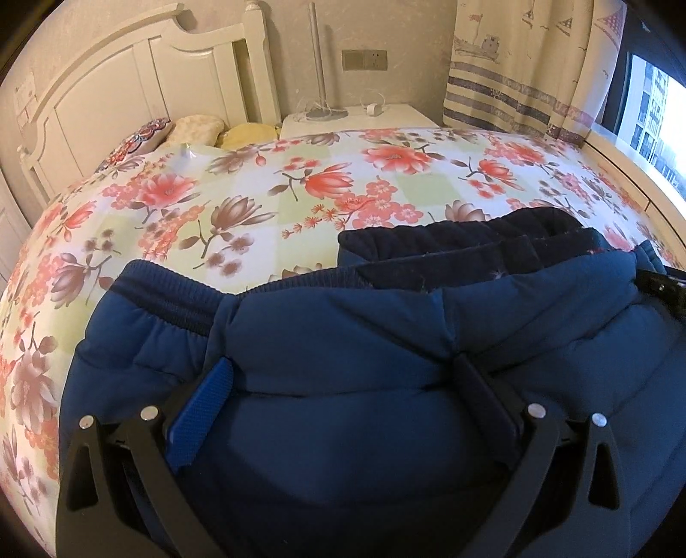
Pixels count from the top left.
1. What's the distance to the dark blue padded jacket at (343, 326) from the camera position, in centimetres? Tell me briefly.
Roughly 10.3 centimeters from the viewpoint.
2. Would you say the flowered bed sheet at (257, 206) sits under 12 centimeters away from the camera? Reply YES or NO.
NO
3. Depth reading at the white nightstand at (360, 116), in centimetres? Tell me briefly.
Maybe 77.4 centimeters.
